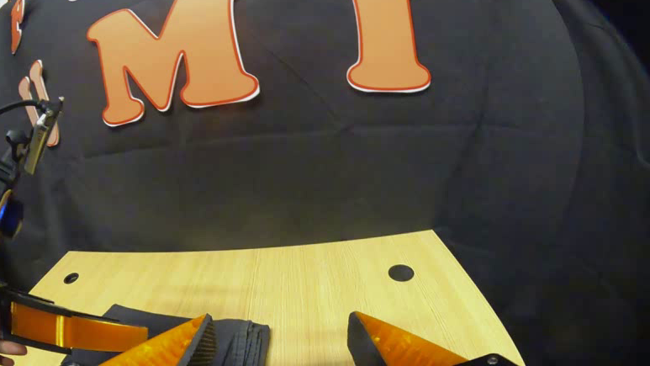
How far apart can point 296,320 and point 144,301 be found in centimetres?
33.9

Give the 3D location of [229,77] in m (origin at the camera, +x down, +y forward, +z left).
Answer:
(-0.217, 0.427, 0.161)

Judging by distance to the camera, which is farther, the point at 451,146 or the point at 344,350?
the point at 451,146

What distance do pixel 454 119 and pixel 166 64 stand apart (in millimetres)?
576

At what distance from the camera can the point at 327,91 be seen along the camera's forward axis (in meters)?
0.460

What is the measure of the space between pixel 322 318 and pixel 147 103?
1.859ft

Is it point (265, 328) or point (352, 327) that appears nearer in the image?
point (352, 327)

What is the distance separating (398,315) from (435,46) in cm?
55.5

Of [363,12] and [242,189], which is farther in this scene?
[242,189]

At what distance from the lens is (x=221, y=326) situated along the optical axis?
1.094ft

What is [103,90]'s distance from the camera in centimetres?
39.9

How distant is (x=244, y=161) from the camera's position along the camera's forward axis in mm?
514

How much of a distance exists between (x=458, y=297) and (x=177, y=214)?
2.112 ft

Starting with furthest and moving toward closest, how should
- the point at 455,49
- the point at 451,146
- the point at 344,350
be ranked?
1. the point at 451,146
2. the point at 455,49
3. the point at 344,350

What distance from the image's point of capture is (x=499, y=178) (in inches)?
22.44

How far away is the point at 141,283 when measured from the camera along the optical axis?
1.600 feet

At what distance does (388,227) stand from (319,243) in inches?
6.69

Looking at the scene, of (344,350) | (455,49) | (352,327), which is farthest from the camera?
(455,49)

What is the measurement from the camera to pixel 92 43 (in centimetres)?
33.5

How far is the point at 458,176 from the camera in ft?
1.887

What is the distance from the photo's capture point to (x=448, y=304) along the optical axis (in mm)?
412

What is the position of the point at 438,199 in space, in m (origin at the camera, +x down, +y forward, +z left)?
(0.039, 0.604, -0.272)

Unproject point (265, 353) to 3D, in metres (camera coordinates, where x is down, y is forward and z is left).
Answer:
(0.286, 0.319, 0.077)
